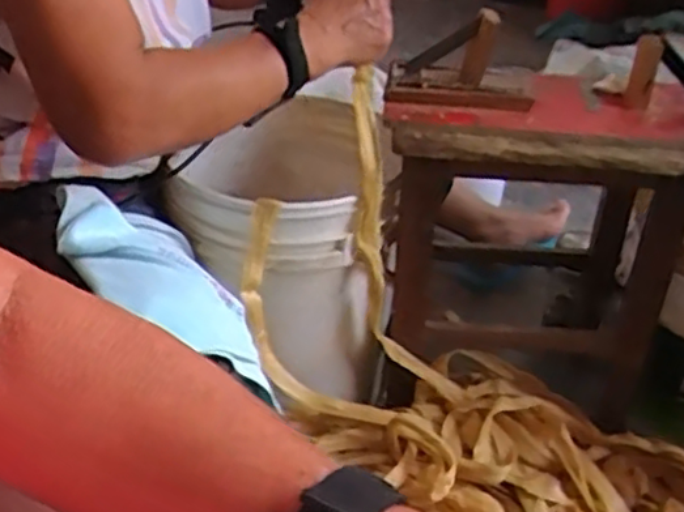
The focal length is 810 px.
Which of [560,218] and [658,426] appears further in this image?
[560,218]

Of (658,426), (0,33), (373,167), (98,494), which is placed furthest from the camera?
(658,426)

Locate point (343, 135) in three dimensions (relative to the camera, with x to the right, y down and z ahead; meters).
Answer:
(0.002, -0.171, 1.138)

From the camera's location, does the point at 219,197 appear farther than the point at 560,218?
No

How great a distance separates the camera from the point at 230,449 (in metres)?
0.259

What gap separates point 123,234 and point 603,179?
0.495 m

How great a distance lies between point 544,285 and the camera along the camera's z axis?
4.302ft

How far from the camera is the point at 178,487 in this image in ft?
0.843

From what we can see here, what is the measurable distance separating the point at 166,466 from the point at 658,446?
88.4 cm

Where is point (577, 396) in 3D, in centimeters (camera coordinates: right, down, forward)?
(31.5, 18.8, 107.8)

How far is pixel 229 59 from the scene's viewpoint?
27.99 inches

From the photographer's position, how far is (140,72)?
2.217 feet

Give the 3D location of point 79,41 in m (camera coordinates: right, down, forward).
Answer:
(-0.216, -0.177, 0.664)

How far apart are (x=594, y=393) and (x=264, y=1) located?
672 mm

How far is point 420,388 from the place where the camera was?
98.4 centimetres

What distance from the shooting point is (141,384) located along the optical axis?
27.2cm

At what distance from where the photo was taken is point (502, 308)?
1389 mm

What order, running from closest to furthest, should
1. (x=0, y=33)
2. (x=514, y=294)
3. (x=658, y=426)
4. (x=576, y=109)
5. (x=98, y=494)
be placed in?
(x=98, y=494) → (x=0, y=33) → (x=576, y=109) → (x=658, y=426) → (x=514, y=294)

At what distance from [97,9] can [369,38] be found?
291 millimetres

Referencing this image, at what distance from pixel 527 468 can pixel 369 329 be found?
0.239 m

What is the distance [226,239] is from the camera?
88.6cm

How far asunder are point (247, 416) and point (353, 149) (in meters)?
0.910
